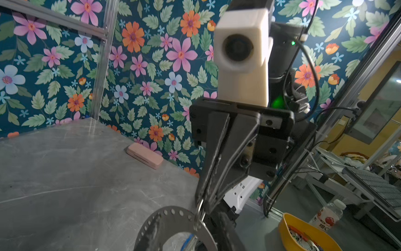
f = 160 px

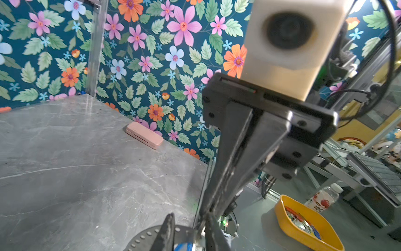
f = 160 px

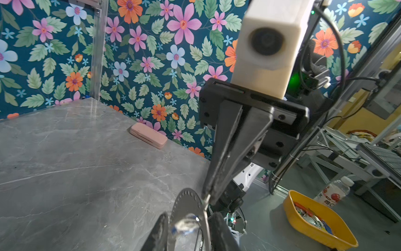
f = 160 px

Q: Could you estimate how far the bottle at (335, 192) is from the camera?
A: I'd estimate 73.2 cm.
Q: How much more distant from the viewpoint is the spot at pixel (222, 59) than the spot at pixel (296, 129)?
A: Around 51.3 cm, I think.
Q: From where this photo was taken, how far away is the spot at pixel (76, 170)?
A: 44.1 cm.
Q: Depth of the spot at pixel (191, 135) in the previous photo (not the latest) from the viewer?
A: Maybe 80.7 cm.
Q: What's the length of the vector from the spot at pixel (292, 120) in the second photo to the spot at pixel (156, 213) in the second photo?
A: It comes to 46.0 cm.
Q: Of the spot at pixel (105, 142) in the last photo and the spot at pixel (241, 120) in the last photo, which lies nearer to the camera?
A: The spot at pixel (241, 120) in the last photo, it seems.
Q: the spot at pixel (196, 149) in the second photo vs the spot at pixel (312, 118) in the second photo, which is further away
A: The spot at pixel (196, 149) in the second photo is farther.
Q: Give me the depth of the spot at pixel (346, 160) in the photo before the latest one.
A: It's about 49.1 cm away.
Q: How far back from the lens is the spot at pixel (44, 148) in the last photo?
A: It's about 45.2 cm away.
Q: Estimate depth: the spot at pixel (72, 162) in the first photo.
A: It's roughly 52.5 cm from the lens.
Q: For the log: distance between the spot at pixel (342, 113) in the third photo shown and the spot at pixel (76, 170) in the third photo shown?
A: Looks like 91.7 cm.
